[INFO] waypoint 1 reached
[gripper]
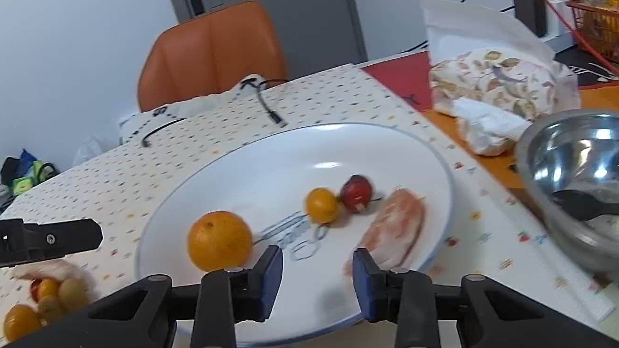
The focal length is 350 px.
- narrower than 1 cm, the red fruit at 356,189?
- no
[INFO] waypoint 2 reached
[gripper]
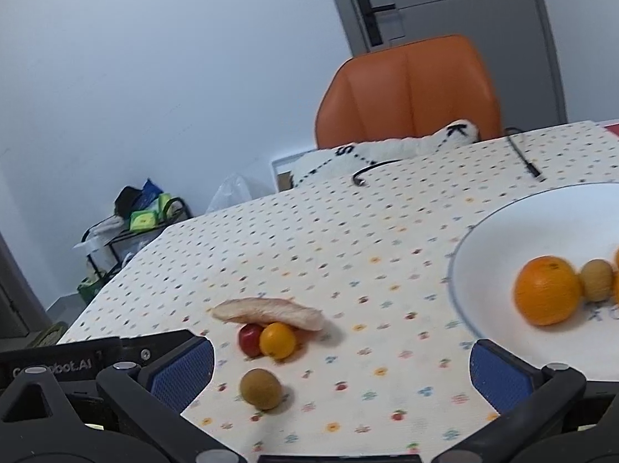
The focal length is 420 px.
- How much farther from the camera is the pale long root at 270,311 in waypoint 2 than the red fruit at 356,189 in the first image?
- 5.8 cm
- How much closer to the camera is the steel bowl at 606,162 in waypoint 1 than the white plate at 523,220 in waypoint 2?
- 11.2 cm
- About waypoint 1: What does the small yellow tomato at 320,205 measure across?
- about 2.4 cm
